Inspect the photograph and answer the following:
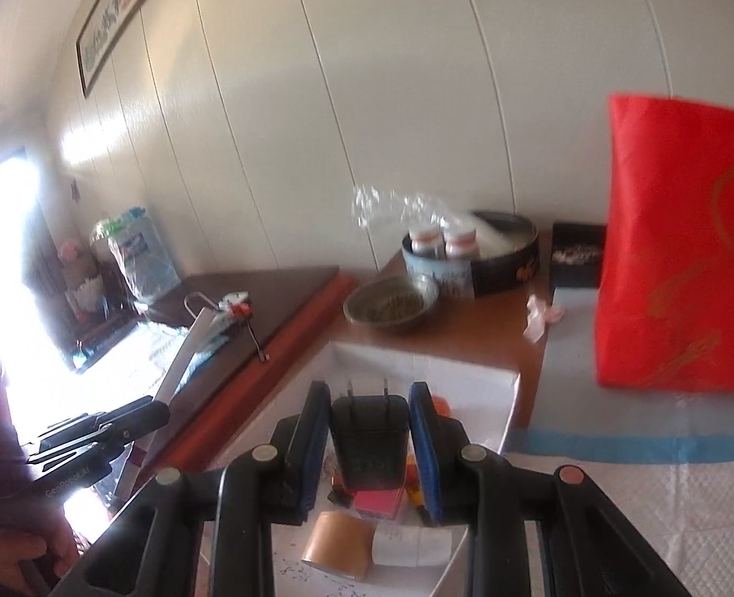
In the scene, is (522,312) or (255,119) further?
(255,119)

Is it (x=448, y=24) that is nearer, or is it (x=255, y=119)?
(x=448, y=24)

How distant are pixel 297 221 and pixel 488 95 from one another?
651mm

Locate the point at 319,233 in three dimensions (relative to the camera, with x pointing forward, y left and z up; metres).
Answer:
(0.962, 0.142, 0.193)

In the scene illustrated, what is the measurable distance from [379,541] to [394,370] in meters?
0.223

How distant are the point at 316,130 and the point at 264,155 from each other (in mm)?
211

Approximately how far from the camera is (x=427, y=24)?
0.507 m

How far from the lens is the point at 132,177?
4.283 ft

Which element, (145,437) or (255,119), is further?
(255,119)

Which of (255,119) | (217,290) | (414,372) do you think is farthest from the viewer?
(217,290)

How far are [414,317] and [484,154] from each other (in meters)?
0.421

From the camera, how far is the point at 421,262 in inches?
20.98

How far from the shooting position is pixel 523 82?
49.7 cm

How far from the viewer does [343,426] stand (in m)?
0.098

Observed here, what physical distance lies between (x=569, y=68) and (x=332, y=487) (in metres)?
0.776

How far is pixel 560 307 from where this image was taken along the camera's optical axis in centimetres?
41.3

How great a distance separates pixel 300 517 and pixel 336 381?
1.210 feet

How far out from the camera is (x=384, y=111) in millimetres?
670

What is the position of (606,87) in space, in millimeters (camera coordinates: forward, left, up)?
(412, -465, 412)

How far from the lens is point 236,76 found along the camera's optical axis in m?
0.770

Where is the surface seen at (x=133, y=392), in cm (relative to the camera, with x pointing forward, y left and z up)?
(64.1, 57.8, -23.0)

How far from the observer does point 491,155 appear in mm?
621

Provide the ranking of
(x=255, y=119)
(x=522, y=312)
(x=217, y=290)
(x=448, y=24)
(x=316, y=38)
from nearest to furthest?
1. (x=522, y=312)
2. (x=448, y=24)
3. (x=316, y=38)
4. (x=255, y=119)
5. (x=217, y=290)
